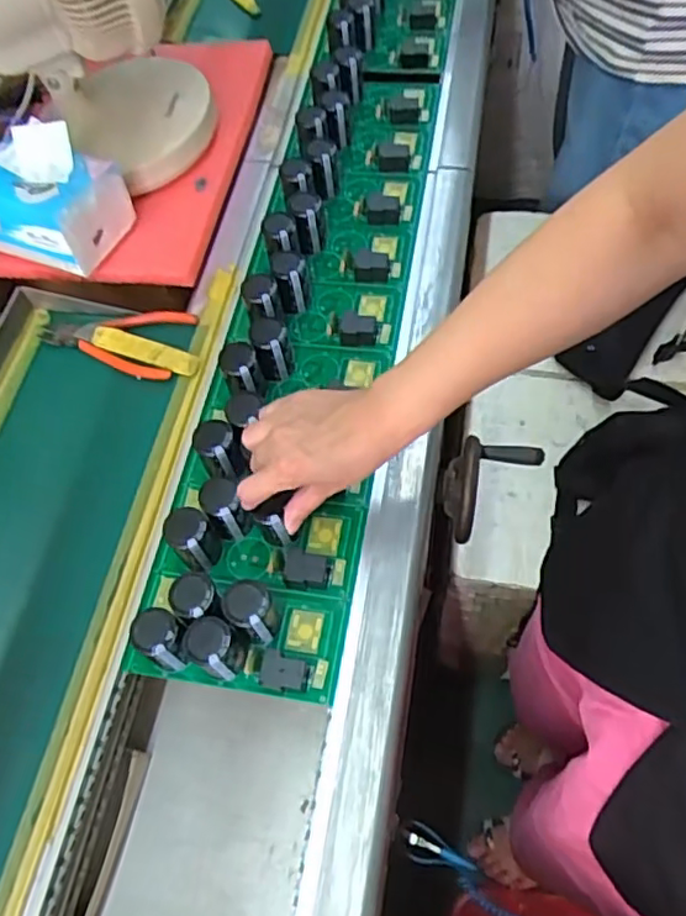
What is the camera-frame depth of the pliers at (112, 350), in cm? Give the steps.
Edges: (44, 331), (197, 323)
Real size across the line of sight: about 14.5 cm
Size in pixels = sqrt((197 - 44)^2 + (331 - 323)^2) = 153 px
Focal length: about 700 px
Depth = focal length * real size / size in pixels = 700 * 14.5 / 153 = 66.3 cm
